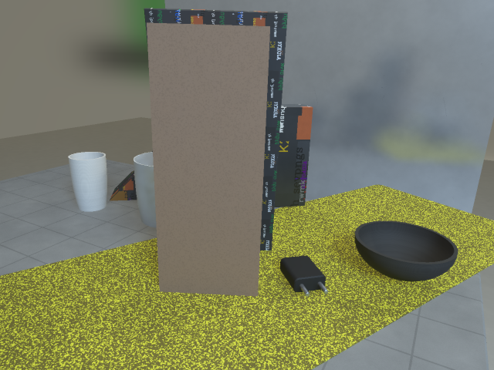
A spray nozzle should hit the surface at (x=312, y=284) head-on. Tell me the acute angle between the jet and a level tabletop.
0 degrees

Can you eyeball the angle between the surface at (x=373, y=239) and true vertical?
36 degrees

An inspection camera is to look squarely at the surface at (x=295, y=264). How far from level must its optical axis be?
90 degrees

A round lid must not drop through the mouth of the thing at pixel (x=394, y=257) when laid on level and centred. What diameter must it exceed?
9.4 cm

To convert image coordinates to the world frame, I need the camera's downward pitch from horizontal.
18 degrees

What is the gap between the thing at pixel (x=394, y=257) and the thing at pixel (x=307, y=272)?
4.8 cm

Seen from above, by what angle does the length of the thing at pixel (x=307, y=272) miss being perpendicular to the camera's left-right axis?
15 degrees

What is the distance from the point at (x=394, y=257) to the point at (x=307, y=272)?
8.4 cm

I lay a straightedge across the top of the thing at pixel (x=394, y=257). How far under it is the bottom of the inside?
3.5 cm

